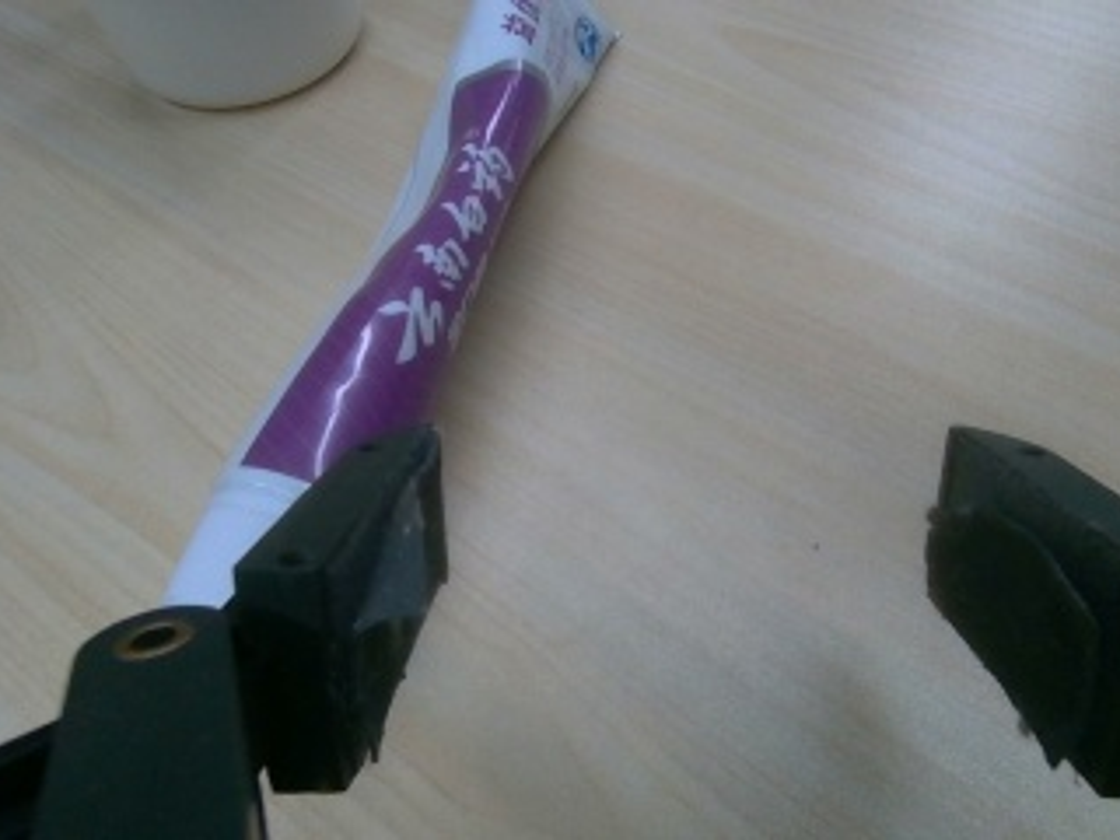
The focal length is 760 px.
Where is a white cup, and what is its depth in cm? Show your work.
Position in the image: (225, 54)
Edges: (120, 54), (344, 54)
Size in the image = 344 − 120 = 224 px
Real size ≈ 5.9 cm
Depth = focal length × real size / size in the image = 760 × 5.9 / 224 = 20.0 cm
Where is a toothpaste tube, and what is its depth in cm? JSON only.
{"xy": [358, 386], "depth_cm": 12.7}
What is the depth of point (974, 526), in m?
0.09
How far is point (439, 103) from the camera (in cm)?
17.2
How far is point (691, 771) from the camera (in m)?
0.12
